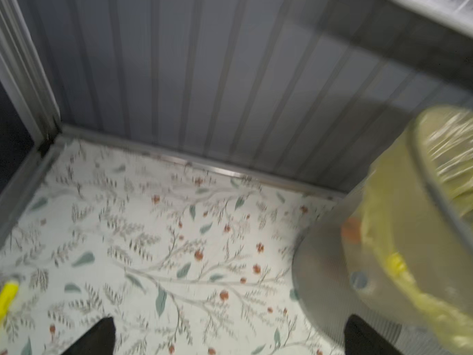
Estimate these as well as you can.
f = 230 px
Which border of the image, left or right, is nearer to the bin at pixel [363, 276]?
=> right
Hit the bin at pixel [363, 276] sideways toward the farthest side edge of the frame. Which way is that, left or right?
=> left
